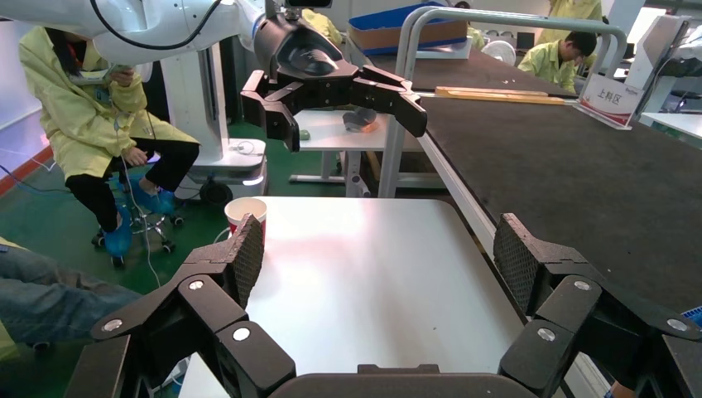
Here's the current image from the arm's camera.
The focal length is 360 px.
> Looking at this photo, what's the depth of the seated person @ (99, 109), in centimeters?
152.6cm.
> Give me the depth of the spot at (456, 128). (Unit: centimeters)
86.0cm.
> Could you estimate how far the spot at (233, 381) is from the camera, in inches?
3.1in.
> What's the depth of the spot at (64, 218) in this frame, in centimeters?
205.7cm.
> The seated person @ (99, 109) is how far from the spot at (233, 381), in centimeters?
184.4cm.
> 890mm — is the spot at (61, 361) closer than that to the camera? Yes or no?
No.
